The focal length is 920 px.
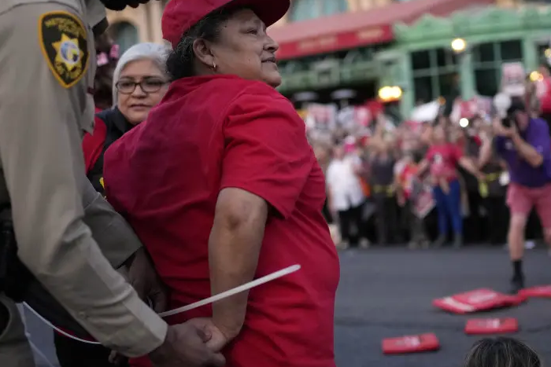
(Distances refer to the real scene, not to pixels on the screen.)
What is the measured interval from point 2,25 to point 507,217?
41.1 feet

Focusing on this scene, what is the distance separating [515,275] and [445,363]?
9.63 ft

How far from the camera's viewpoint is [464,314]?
7.93m

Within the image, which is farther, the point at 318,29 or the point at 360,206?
the point at 318,29

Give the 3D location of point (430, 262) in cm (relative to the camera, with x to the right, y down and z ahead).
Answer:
(208, 106, 1223)

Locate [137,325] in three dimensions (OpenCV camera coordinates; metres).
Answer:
(-0.31, 0.32, 2.05)

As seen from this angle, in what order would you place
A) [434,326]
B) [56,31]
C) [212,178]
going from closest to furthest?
[56,31], [212,178], [434,326]

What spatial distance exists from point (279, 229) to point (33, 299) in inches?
24.5

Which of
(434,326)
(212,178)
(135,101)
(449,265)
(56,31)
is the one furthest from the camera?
(449,265)

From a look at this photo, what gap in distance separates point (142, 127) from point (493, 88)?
75.2ft

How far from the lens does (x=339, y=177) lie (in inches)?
625

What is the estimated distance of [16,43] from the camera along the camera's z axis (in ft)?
6.18

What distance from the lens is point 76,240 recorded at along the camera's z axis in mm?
1961

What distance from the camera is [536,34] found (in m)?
23.4

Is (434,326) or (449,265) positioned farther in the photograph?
(449,265)

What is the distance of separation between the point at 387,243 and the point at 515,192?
686cm

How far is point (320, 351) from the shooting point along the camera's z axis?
2332mm

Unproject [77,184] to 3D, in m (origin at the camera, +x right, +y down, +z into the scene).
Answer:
(-0.42, 0.00, 1.98)

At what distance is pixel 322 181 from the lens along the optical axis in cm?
250

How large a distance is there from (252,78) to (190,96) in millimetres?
178

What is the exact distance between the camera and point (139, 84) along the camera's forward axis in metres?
3.73

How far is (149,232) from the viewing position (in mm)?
2481

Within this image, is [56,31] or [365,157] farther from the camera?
[365,157]
